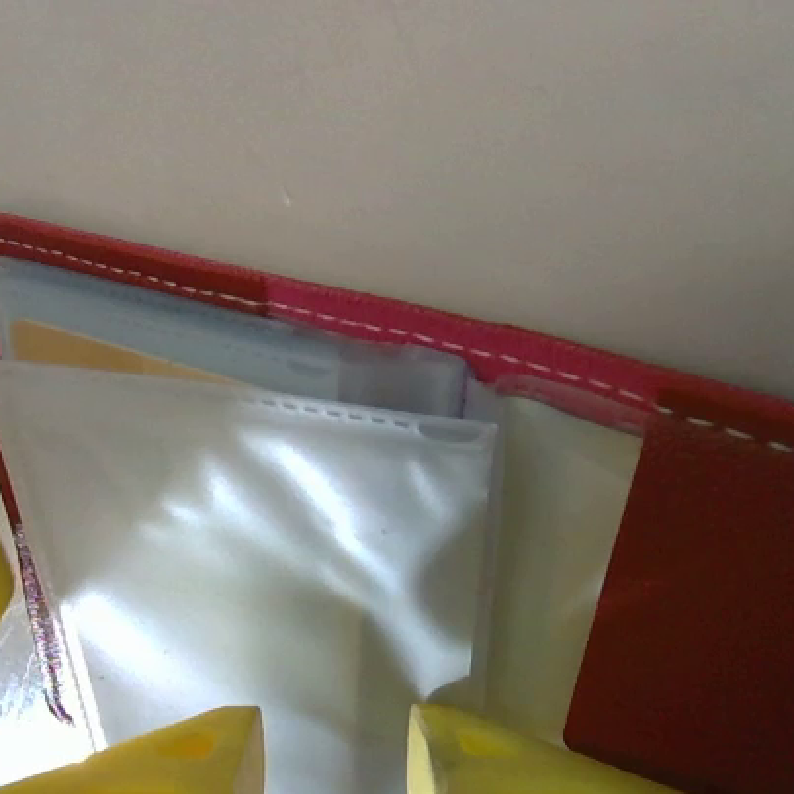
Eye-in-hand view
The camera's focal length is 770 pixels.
Q: How far is the red cover at 771,660 laterally from where the fingertips are (inches)? Count right as positive.
A: +1.5
Q: What's the image-vertical offset of the red cover at 771,660 from the gripper's line in the wrist camera (inches)? Positive means up.
A: +1.1
